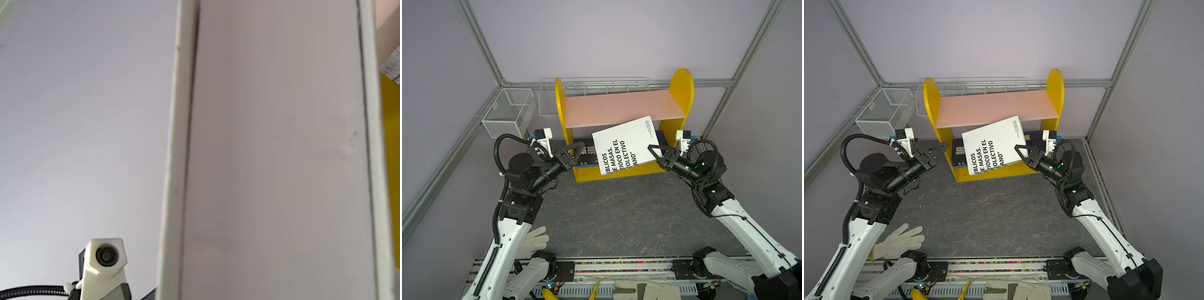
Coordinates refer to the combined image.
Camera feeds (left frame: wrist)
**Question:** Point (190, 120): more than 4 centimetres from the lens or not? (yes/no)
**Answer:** Yes

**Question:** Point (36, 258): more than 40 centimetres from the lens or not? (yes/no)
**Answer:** Yes

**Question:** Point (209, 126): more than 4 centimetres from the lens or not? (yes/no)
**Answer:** Yes

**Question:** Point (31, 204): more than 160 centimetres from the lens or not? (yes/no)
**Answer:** No

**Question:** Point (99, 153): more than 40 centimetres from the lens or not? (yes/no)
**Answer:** Yes

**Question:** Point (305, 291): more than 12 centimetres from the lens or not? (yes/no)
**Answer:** No

